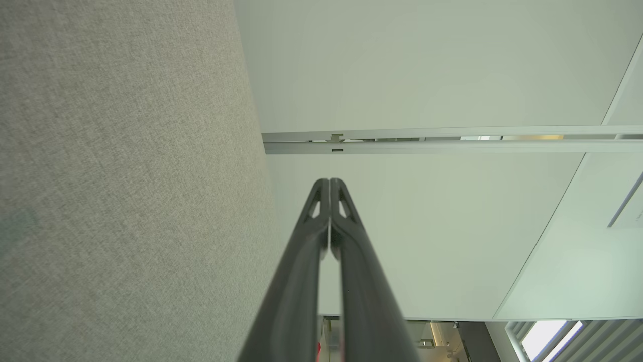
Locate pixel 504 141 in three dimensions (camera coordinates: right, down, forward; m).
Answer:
(0.531, -0.086, 0.711)

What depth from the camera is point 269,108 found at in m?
0.70

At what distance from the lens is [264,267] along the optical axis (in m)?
0.41

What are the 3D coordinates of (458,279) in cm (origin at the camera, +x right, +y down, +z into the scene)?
(58.9, 47.6, 104.9)

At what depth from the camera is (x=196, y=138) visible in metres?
0.24

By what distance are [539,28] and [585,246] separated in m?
0.88

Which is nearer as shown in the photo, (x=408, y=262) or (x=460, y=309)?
(x=408, y=262)

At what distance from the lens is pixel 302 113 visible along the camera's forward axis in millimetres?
707

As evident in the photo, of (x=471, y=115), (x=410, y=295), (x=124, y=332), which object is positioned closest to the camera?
(x=124, y=332)

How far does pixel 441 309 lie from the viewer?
1172 millimetres

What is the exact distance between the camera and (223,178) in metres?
0.29

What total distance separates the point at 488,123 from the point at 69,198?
839mm

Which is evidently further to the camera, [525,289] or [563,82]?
[525,289]

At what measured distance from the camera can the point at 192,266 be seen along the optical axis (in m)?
0.23

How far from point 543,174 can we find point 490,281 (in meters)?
0.55

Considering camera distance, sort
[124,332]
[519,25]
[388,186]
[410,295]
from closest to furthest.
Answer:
[124,332] → [519,25] → [388,186] → [410,295]

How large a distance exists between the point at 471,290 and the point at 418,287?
9.41 inches

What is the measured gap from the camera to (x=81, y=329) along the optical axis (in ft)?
0.43

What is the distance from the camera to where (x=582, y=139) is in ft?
2.26

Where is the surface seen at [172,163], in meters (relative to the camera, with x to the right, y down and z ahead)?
(-0.130, -0.006, 0.206)

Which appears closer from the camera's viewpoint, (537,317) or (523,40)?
(523,40)

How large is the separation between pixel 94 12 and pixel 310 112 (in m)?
0.58

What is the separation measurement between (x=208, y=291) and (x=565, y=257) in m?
1.31
